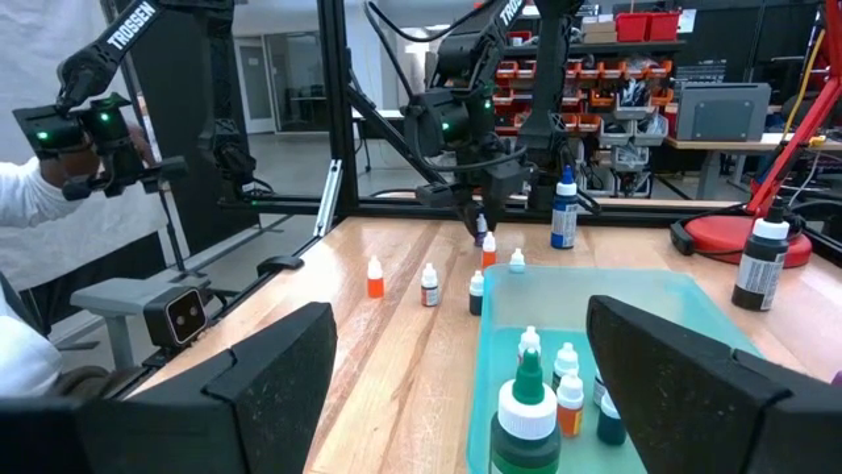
Q1. I'm trying to aim at the white cap seen at (571, 387) — tell me the sideways and up/down shift. Answer in cm. No need to be exact.
A1. 9 cm right, 14 cm down.

Q2. Sideways, where's the small orange bottle seen at (375, 270) compared to the fingertips (cm)? No need to be exact.
A2. 6 cm left.

Q3. What is the remaining forward travel for the fingers to reach the white cap seen at (571, 387) (cm)? No need to be exact.
A3. 14 cm.

